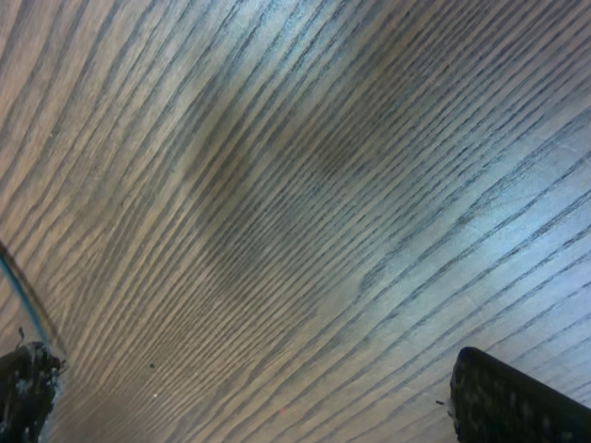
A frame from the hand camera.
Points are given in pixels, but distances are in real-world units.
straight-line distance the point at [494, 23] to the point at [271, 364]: 17 centimetres.
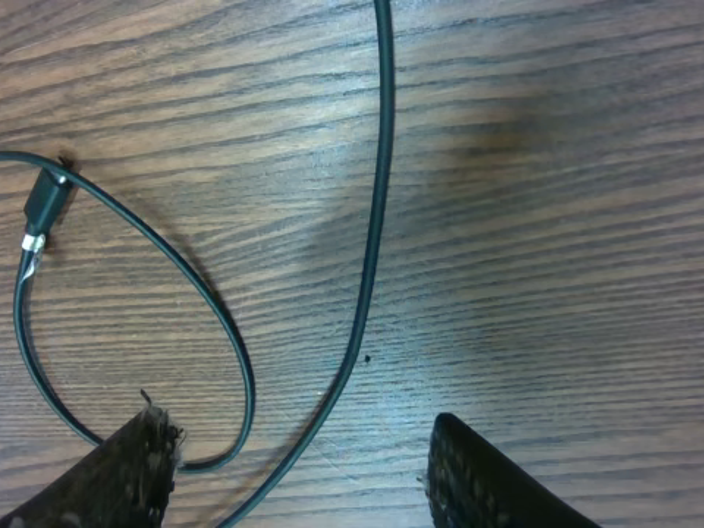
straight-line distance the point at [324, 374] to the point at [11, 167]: 14 centimetres.
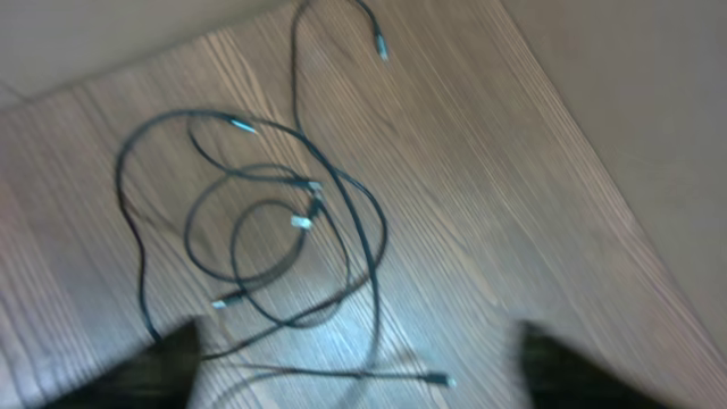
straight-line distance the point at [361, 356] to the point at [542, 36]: 49 centimetres.
